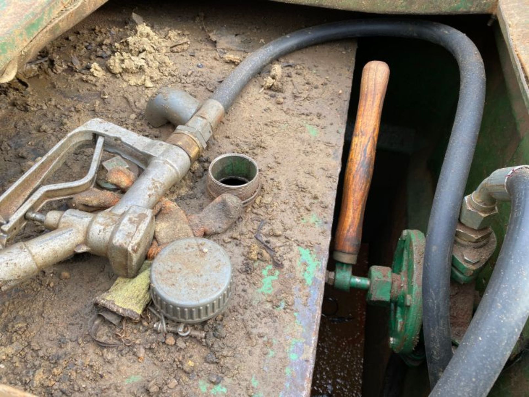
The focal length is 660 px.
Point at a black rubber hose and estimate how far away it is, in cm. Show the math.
Position in the image: (450, 162)
Opposite edges: (355, 21), (450, 357)
Apparent span = √((450 - 355)² + (357 - 21)²) = 349 px
Real span ≈ 44.5 cm
Depth = focal length × real span / apparent span = 660 × 44.5 / 349 = 84.2 cm
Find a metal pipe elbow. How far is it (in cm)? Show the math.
Position in the image: (171, 107)
Opposite edges: (145, 112), (200, 102)
Apparent span = √((200 - 145)² + (112 - 102)²) = 56 px
Real span ≈ 7.6 cm
Depth = focal length × real span / apparent span = 660 × 7.6 / 56 = 89.6 cm
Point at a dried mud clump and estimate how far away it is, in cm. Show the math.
Position in the image: (146, 56)
Opposite edges: (109, 71), (186, 38)
Apparent span = √((186 - 109)² + (71 - 38)²) = 84 px
Real span ≈ 12.8 cm
Depth = focal length × real span / apparent span = 660 × 12.8 / 84 = 100.6 cm
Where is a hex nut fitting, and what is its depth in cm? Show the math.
Position in the image: (471, 258)
Opposite edges: (451, 277), (495, 234)
Apparent span = √((495 - 451)² + (277 - 234)²) = 62 px
Real span ≈ 7.0 cm
Depth = focal length × real span / apparent span = 660 × 7.0 / 62 = 74.5 cm
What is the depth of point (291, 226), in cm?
80.8
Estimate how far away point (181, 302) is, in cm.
68.2
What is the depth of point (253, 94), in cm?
97.4
